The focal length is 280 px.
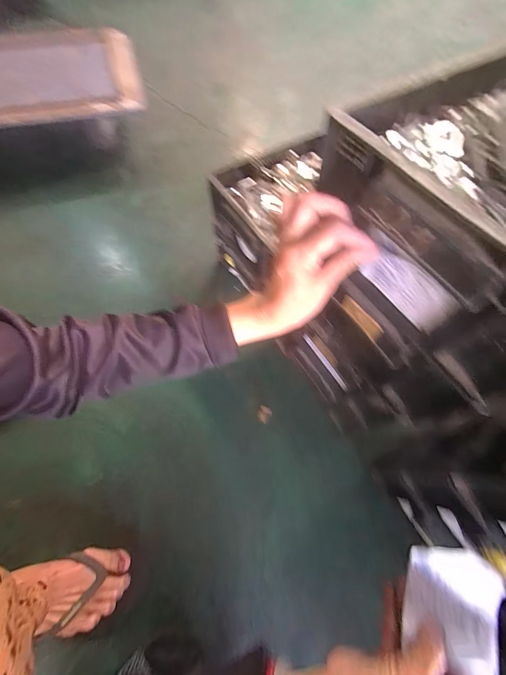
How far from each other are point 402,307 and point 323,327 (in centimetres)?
13.2

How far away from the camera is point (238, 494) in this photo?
50.8cm

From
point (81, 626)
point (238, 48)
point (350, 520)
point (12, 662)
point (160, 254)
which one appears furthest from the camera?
point (238, 48)

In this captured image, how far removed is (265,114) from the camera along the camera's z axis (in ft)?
3.12

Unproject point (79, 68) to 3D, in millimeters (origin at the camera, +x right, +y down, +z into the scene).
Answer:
(-502, -779, 799)

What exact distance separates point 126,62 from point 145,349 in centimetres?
101.4

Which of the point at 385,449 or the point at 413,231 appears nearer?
the point at 413,231

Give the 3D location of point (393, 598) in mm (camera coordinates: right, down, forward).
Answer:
(130, 241, 255)

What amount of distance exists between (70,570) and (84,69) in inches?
47.17

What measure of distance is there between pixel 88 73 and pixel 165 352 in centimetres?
100.9

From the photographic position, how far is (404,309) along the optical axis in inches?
10.05

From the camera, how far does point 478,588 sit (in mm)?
213

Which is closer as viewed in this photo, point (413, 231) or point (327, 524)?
point (413, 231)

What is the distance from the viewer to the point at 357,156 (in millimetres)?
220

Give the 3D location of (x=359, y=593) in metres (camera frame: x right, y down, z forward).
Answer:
(0.164, 0.395, 0.426)

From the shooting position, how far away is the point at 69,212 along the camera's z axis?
744 millimetres

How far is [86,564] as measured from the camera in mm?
409

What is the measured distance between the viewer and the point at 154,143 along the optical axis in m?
0.88

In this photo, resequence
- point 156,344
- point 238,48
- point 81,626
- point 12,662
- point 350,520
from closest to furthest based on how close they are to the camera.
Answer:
point 12,662 < point 156,344 < point 81,626 < point 350,520 < point 238,48

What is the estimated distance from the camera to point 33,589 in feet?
1.06

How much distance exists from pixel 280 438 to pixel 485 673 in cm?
36.4

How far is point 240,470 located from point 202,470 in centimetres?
7.2
